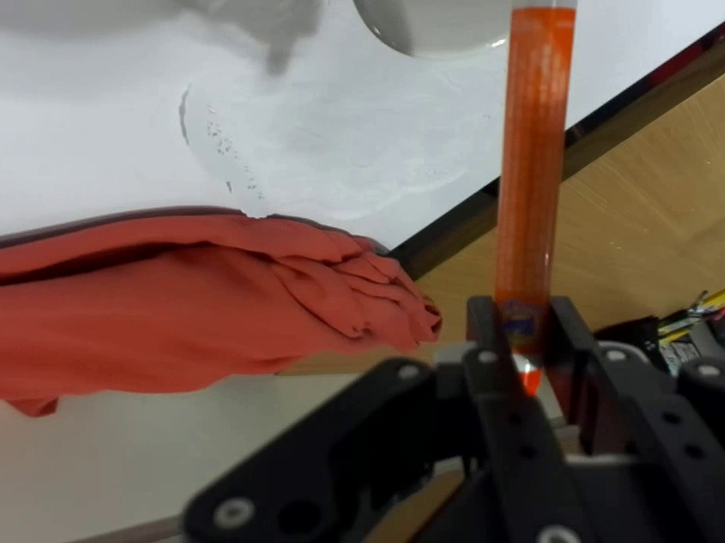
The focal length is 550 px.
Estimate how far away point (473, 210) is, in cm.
62.5
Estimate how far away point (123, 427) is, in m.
0.622
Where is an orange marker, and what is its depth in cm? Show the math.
Position in the image: (535, 129)
Endpoints: (500, 193), (557, 198)
Apparent span = √((557 − 500)² + (198 − 193)²) = 57 px
Real span ≈ 1.5 cm
Distance = focal length × real span ÷ apparent span = 550 × 1.5 ÷ 57 = 14.5 cm
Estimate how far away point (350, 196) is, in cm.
47.0
